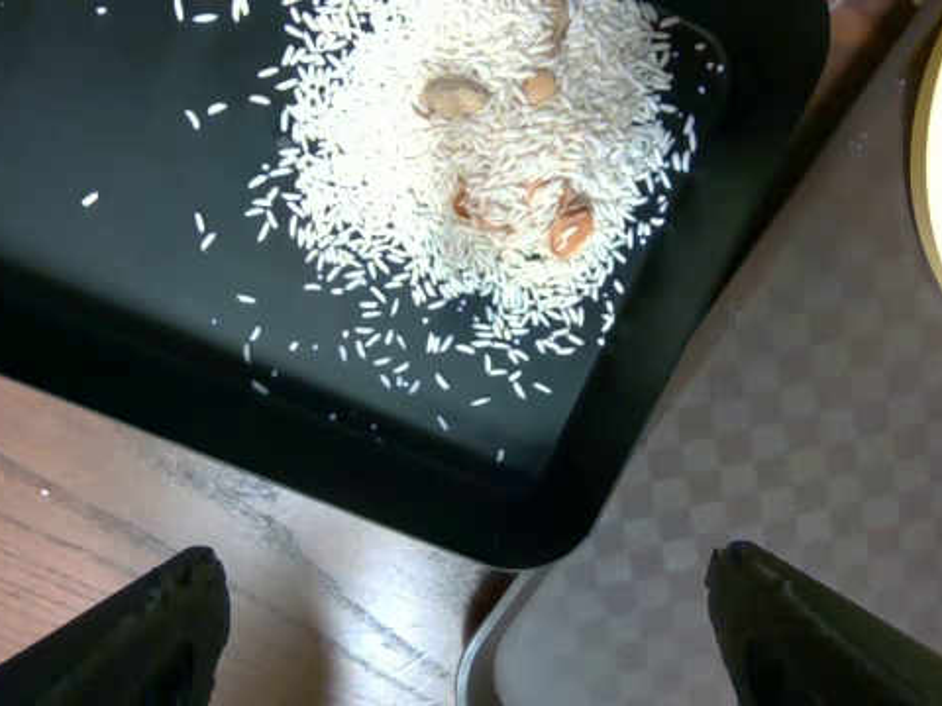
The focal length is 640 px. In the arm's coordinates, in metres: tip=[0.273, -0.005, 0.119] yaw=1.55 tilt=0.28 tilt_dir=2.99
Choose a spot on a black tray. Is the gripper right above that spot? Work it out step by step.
Black tray: at (16, 116)
Going straight down, the gripper lands at: (447, 387)
Error right in the picture ≈ -0.137 m
Error up in the picture ≈ 0.088 m
Picture right, in the arm's axes = (cos(yaw), sin(yaw)) = (cos(1.55), sin(1.55)) = (0.021, 1.000)
Picture up, in the arm's axes = (-sin(yaw), cos(yaw)) = (-1.000, 0.021)
Move = error right * picture right + error up * picture up = -0.137 * (0.021, 1.000) + 0.088 * (-1.000, 0.021) = (-0.091, -0.135) m
Target = tip + move = (0.273, -0.005) + (-0.091, -0.135) = (0.182, -0.140) m
Distance to move = sqrt((-0.091)^2 + (-0.135)^2) = 0.163 m
Lined up (within 0.02 m)? 0.163 >= 0.02, so no
